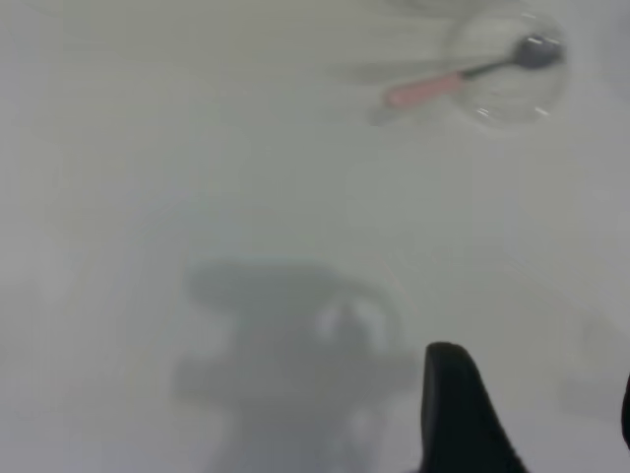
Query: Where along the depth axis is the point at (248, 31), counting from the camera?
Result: 43.9 centimetres from the camera.
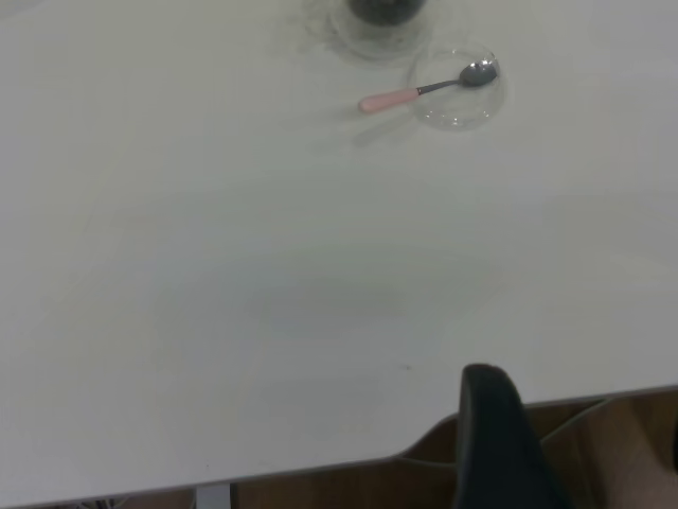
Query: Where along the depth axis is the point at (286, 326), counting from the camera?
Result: 49.3 centimetres from the camera.
